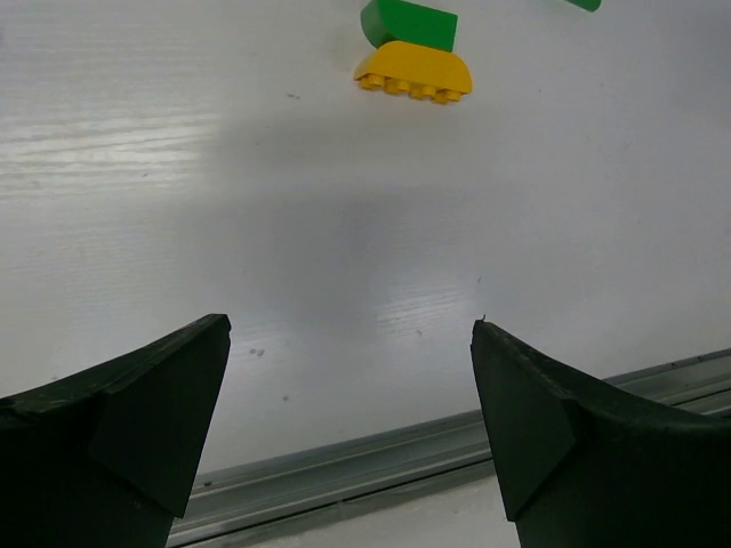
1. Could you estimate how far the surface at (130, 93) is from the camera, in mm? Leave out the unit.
235
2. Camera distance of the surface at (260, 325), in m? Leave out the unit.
0.288
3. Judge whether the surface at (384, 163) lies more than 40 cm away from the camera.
No.
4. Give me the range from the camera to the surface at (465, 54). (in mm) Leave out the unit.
280
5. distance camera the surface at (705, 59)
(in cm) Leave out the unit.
33.1
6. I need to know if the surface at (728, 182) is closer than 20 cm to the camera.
No.
